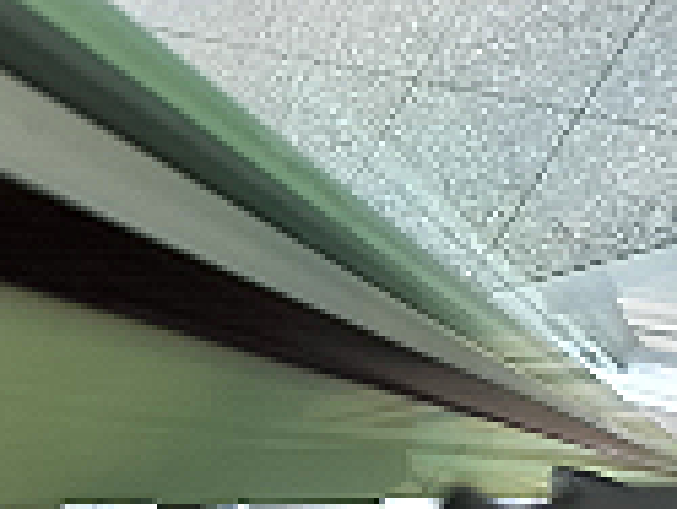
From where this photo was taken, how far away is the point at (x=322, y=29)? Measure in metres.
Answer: About 1.493 m.
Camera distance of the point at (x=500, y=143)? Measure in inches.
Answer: Roughly 48.3 in.
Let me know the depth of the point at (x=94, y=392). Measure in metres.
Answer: Around 0.142 m.
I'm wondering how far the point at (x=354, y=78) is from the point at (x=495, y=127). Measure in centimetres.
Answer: Roughly 41.9 cm in a straight line.
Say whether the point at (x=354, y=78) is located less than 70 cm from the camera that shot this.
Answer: No
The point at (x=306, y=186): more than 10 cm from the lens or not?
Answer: Yes
